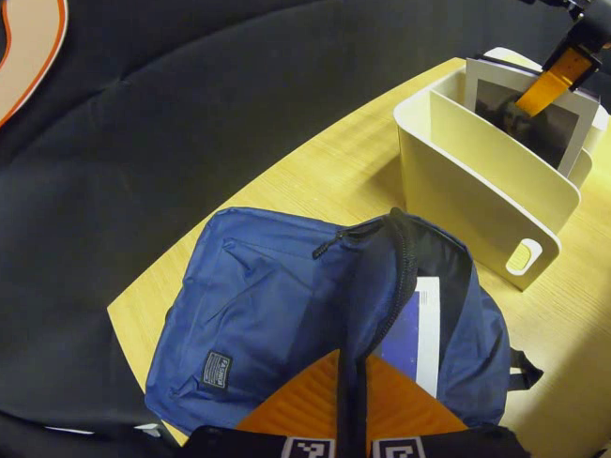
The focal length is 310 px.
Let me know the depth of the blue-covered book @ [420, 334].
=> Around 282 millimetres.
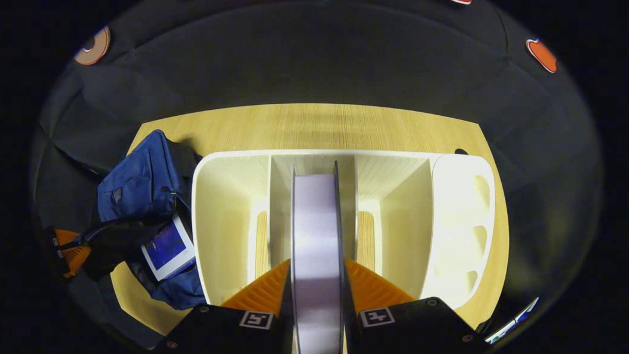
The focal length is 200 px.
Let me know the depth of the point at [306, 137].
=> Around 407 millimetres.
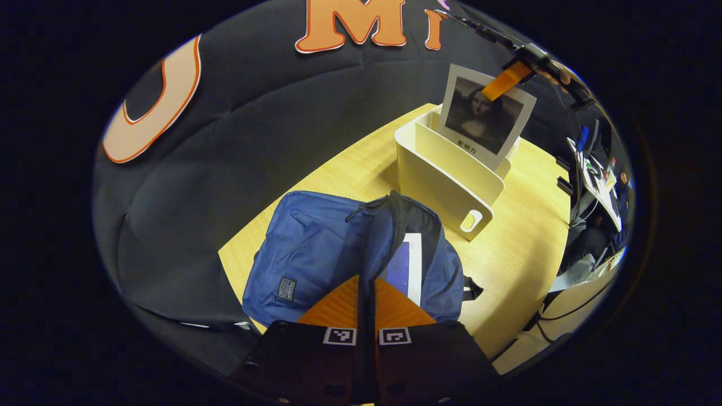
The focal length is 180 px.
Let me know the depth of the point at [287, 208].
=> Around 337 millimetres.
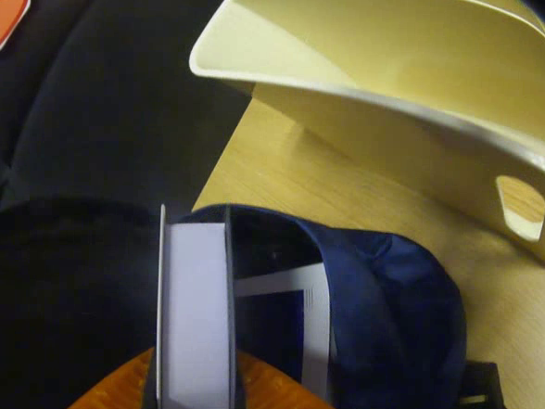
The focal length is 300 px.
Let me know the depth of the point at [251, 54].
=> Around 196 millimetres.
